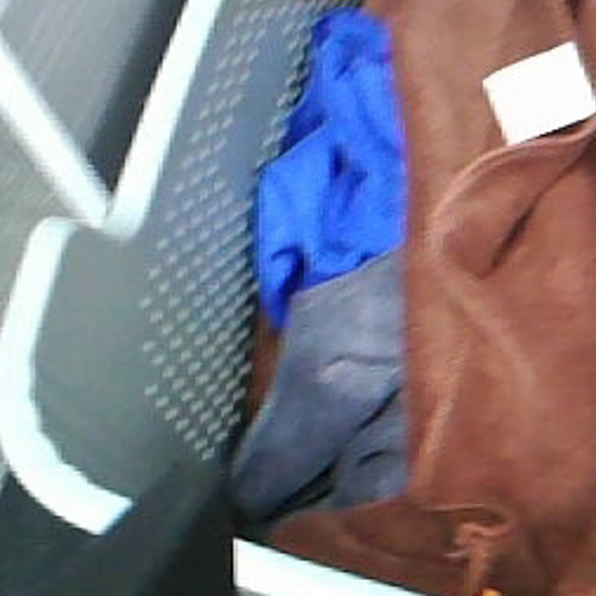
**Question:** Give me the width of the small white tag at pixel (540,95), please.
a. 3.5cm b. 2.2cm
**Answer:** a

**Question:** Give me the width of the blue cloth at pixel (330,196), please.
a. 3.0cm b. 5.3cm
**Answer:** b

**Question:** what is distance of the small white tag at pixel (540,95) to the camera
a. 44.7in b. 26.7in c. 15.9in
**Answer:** c

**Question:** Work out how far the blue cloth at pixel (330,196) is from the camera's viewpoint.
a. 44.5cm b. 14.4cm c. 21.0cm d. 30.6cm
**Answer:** a

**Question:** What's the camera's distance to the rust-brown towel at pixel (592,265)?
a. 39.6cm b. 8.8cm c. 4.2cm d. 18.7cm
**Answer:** a

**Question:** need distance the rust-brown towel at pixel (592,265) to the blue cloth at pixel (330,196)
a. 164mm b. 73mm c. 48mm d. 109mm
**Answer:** d

